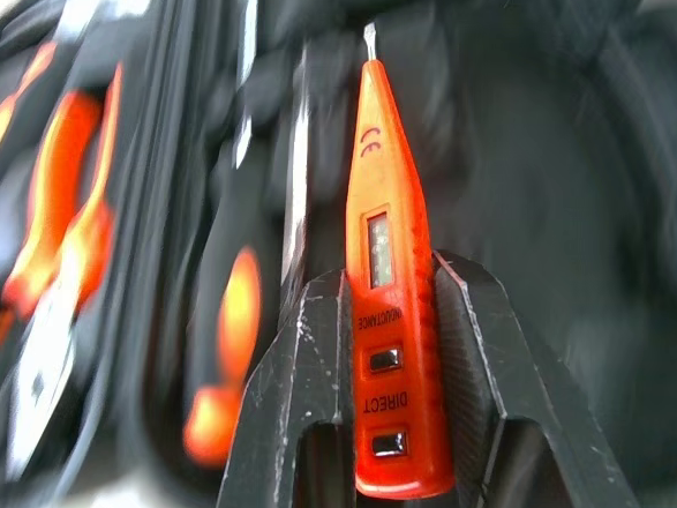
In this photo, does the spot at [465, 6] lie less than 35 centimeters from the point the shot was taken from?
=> yep
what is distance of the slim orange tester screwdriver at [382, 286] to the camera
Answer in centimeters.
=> I'd estimate 9 centimeters.
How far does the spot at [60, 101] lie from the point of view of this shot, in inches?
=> Looks like 8 inches.
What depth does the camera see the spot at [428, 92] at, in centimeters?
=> Looks like 12 centimeters.
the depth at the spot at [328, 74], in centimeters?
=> Roughly 14 centimeters from the viewpoint.
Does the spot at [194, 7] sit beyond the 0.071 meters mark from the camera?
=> yep
